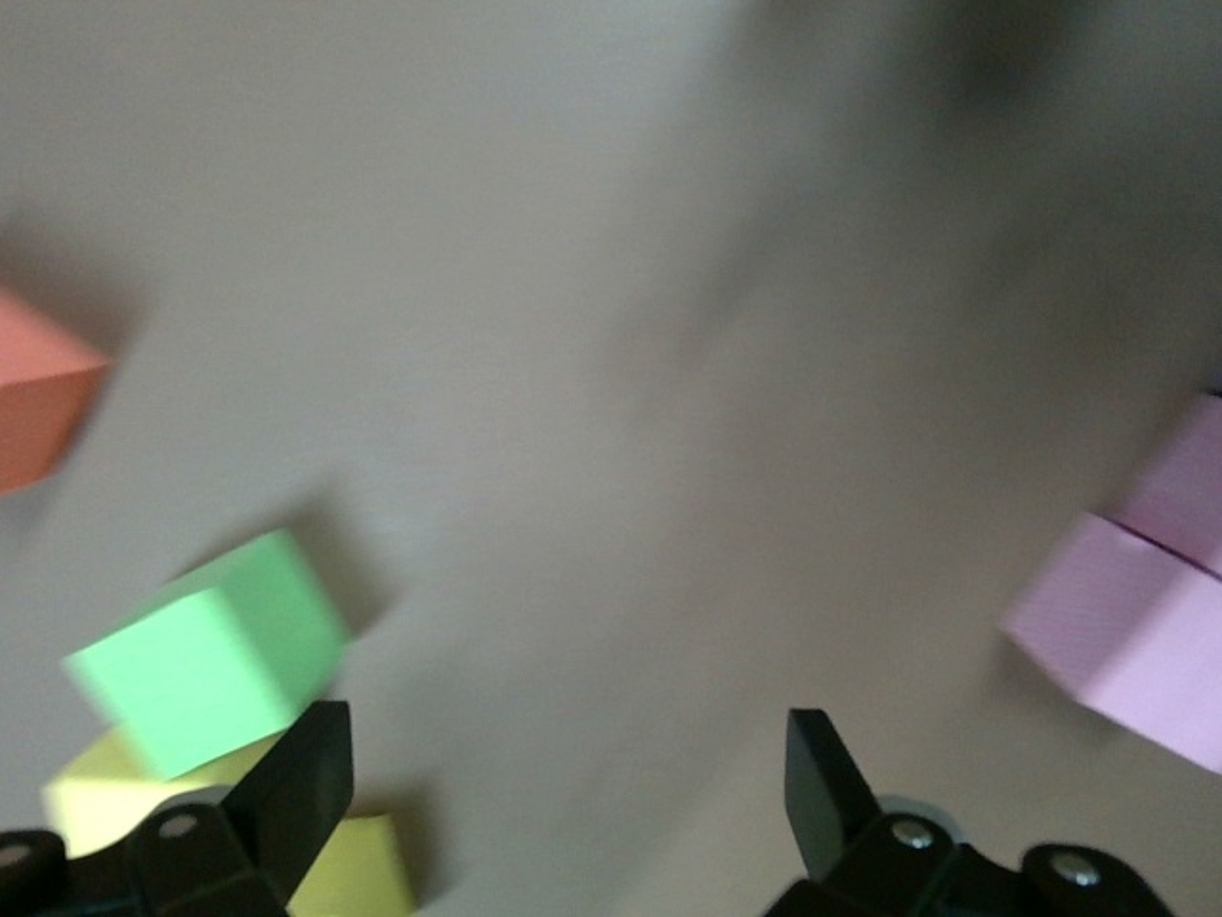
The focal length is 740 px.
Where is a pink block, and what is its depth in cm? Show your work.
Position in the image: (1117, 619)
Endpoints: (1104, 713), (1183, 562)
Size in pixels = √((1183 - 1104)² + (713 - 562)²) = 170 px
Actual size ≈ 5.8 cm
Depth = focal length × actual size / size in pixels = 740 × 5.8 / 170 = 25.2 cm
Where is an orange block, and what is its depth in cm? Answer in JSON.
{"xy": [52, 373], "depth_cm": 27.8}
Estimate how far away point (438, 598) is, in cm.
32.0
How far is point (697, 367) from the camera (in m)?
0.29
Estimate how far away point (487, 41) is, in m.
0.26
